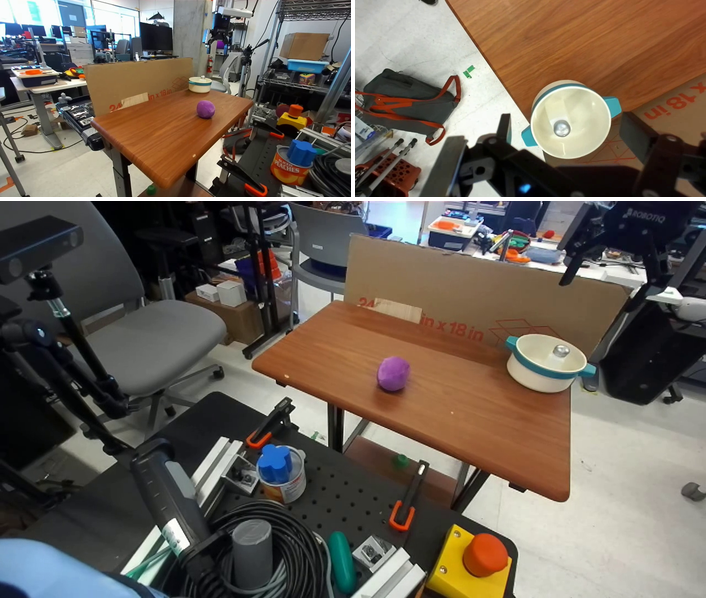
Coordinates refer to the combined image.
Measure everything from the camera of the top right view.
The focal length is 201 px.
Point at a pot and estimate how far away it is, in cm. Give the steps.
Position in the image: (590, 120)
Endpoints: (556, 157), (585, 85)
Apparent span = sqrt((585 - 556)**2 + (157 - 85)**2) = 78 px
Actual span ~ 12.8 cm
Depth = focal length * actual span / apparent span = 201 * 12.8 / 78 = 33.0 cm
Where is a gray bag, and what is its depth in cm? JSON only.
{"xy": [417, 109], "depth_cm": 98.7}
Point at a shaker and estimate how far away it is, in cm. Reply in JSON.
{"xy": [558, 116], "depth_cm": 31.6}
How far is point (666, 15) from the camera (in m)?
0.318
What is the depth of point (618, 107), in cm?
31.3
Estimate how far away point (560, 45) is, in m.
0.333
